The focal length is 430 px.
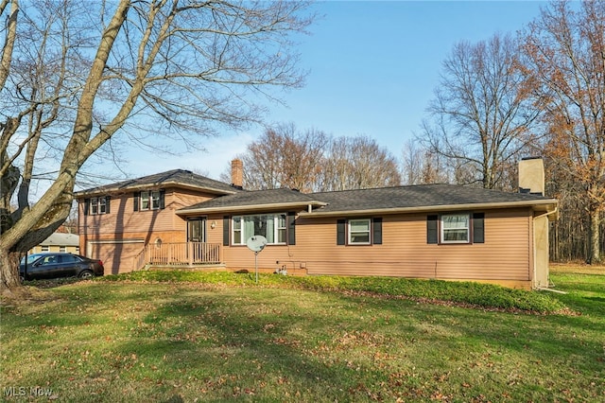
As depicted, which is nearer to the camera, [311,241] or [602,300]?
[602,300]

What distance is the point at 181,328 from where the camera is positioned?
22.9 feet

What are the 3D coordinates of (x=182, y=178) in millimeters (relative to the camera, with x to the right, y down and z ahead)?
(-5858, -1134, 20891)

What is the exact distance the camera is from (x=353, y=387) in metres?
4.42

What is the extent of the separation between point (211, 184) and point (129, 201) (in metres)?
4.16

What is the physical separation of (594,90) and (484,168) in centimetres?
790

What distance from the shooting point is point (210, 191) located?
21.5 meters

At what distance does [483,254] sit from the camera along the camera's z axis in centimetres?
1375

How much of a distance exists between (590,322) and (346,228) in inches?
347

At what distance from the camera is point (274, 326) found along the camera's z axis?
23.9 ft

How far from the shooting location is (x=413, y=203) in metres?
14.8

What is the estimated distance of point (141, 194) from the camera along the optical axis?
21.0 m

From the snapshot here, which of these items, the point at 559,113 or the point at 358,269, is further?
the point at 559,113

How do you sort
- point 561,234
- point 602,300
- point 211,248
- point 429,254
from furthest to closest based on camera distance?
point 561,234
point 211,248
point 429,254
point 602,300

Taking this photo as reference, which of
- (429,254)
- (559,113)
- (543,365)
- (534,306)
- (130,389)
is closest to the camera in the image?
(130,389)

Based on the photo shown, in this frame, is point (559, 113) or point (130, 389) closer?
point (130, 389)

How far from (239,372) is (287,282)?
9.15 meters

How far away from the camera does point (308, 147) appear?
40875 millimetres

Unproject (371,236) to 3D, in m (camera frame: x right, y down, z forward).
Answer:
(2.55, 1.27, 15.68)

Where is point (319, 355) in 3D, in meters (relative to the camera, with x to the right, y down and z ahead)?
(0.23, 2.02, 5.60)

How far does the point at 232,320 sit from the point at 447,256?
354 inches

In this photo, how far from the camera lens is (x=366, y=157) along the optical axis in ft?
140

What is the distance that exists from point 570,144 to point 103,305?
2868 cm
